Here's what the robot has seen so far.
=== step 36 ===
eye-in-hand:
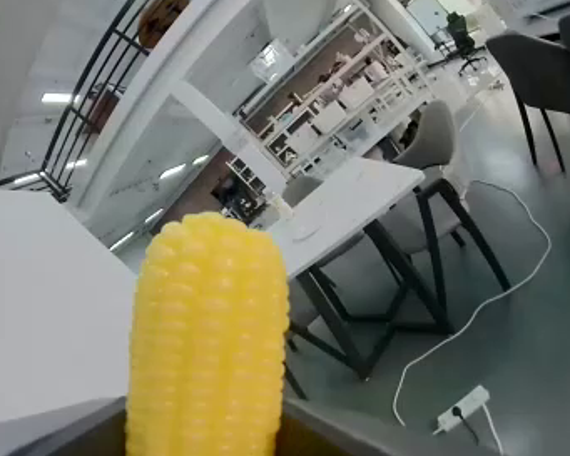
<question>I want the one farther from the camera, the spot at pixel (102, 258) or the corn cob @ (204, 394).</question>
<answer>The spot at pixel (102, 258)</answer>
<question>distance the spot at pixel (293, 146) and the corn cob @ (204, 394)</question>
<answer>316.6 cm</answer>
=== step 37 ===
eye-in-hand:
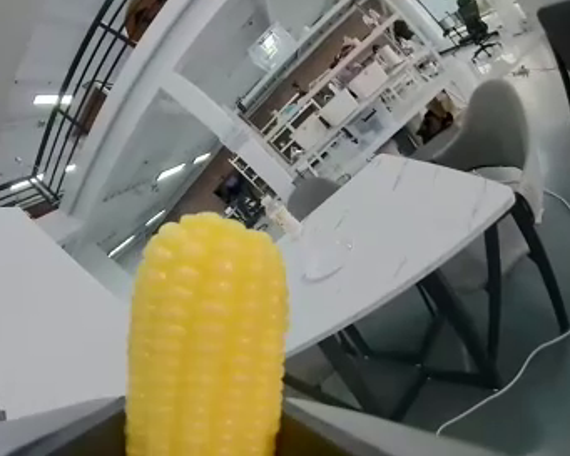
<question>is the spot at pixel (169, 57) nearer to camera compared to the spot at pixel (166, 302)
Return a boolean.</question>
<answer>False</answer>
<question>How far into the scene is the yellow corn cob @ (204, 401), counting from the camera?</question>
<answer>6.6 cm</answer>
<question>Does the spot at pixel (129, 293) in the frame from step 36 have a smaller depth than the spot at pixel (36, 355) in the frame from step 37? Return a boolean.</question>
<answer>False</answer>
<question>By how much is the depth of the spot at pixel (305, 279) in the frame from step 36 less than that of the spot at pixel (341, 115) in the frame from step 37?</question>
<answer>156.0 cm</answer>
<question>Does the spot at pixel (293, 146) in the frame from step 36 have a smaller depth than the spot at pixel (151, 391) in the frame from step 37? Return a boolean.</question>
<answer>False</answer>
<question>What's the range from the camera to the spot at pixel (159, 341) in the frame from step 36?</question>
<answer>7.2 cm</answer>
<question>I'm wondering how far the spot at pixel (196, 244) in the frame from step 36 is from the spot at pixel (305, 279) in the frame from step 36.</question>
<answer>95.5 cm</answer>
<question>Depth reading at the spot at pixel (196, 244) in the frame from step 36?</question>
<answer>8.5 cm</answer>
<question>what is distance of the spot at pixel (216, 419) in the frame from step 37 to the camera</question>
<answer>6.6 cm</answer>
